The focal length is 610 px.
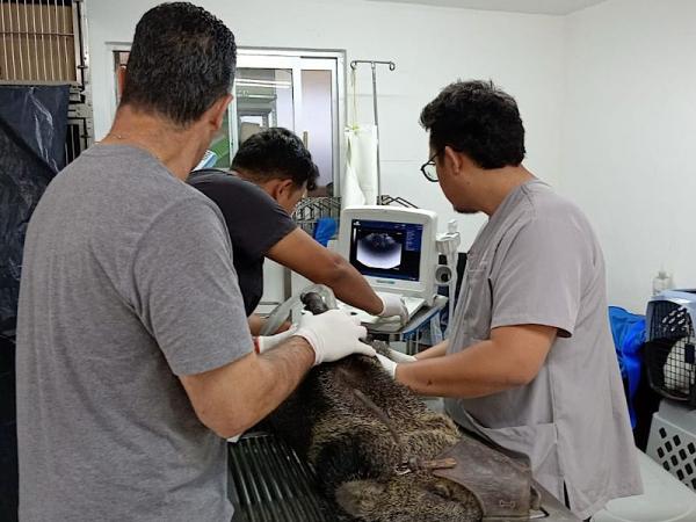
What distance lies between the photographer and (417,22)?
12.5 ft

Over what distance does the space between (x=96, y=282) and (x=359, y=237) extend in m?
1.98

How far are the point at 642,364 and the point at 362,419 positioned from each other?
2.29 metres

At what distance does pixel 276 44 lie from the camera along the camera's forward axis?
357cm

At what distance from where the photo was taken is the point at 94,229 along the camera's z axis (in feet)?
2.49

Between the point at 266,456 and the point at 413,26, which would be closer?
the point at 266,456

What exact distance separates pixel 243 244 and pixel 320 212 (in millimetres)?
2251

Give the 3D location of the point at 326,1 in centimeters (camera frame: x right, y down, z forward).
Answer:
(-13, -153, 361)

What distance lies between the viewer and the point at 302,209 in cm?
373

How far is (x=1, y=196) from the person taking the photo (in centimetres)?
213

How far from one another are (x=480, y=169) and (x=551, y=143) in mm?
3133

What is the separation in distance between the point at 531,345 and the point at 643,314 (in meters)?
2.75

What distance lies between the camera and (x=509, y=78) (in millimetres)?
4055

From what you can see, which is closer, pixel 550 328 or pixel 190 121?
pixel 190 121

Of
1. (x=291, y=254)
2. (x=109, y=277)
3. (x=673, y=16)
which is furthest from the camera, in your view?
(x=673, y=16)

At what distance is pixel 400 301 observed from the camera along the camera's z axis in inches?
90.5

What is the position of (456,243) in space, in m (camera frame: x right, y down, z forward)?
(0.46, -0.08, 2.60)

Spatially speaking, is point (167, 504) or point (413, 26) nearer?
point (167, 504)

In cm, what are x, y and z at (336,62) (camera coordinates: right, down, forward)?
(-7, -122, 375)

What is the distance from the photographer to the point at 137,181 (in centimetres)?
78

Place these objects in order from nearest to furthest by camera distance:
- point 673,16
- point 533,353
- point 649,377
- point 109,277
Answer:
point 109,277, point 533,353, point 649,377, point 673,16

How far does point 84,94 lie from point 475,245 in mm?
1628

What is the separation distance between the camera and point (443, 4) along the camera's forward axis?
3.75 meters
